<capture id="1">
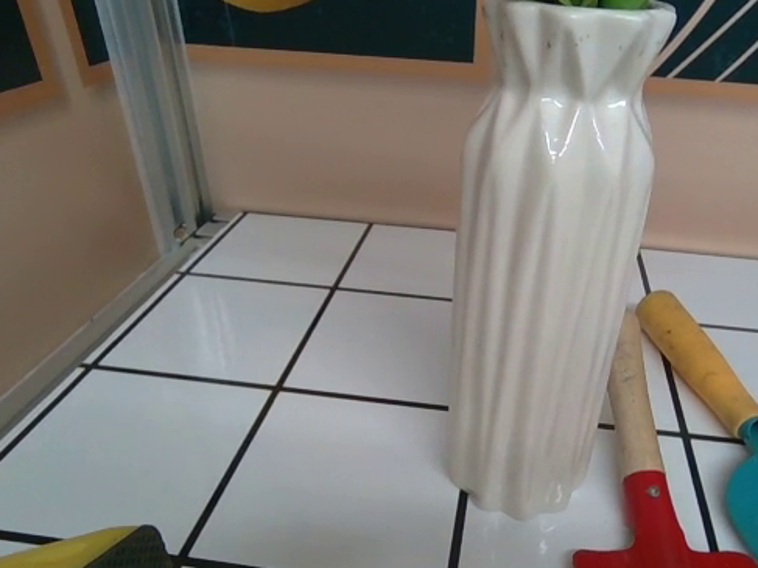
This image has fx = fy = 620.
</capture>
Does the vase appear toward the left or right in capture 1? right
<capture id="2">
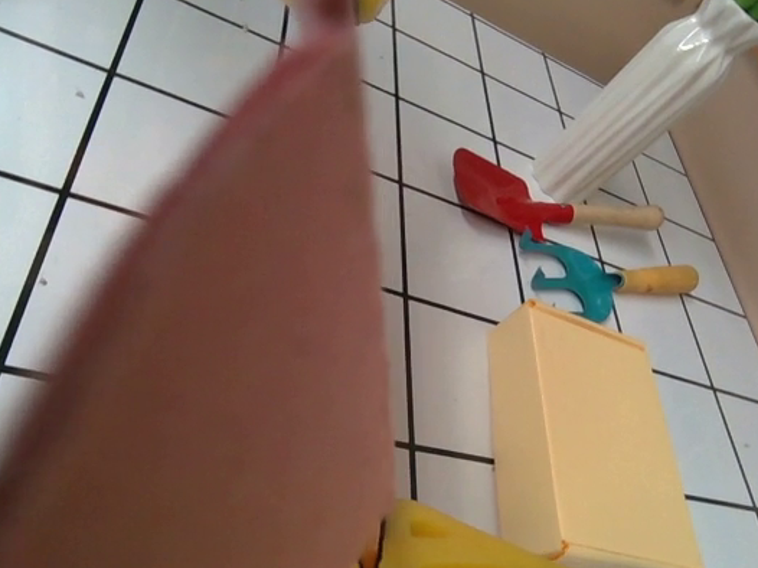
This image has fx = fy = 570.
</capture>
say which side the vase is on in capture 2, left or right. right
